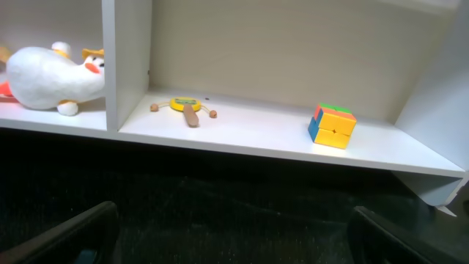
Prompt: What's the remaining forward stroke to the colour cube near column 333, row 124? Roughly is fine.
Response: 25 cm

Prompt: State the distance between the gripper fingertips and the small rattle drum near column 187, row 110. Roughly is fine.
Response: 30 cm

Prompt: teleop check: sideways distance from claw to the colour cube near column 333, row 124? Roughly is fine.
Response: right 15 cm

